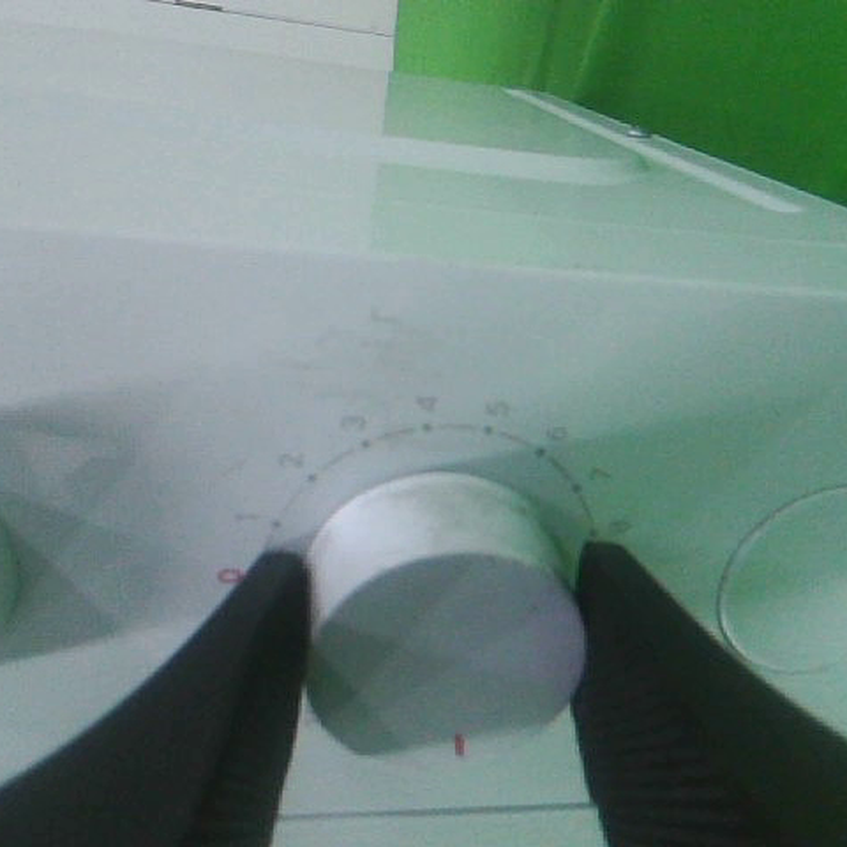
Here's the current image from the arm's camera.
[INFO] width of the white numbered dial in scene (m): 0.032
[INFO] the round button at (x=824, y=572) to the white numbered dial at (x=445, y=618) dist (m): 0.064
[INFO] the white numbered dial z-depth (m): 0.108
